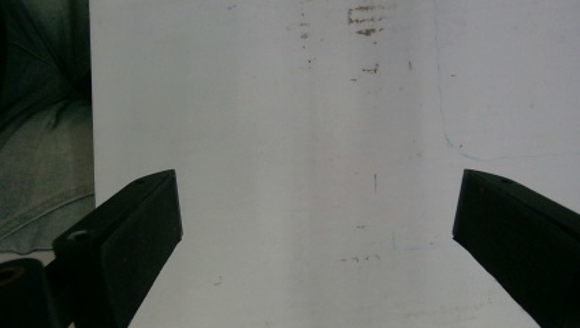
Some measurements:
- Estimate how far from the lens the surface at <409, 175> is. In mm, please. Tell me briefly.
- 254 millimetres, roughly.
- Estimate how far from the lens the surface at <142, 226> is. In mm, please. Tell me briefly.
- 73 millimetres, roughly.
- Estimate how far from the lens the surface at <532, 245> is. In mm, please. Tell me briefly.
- 69 millimetres, roughly.
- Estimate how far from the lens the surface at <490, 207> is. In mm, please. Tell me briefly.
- 82 millimetres, roughly.
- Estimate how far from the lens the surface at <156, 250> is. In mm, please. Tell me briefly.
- 80 millimetres, roughly.
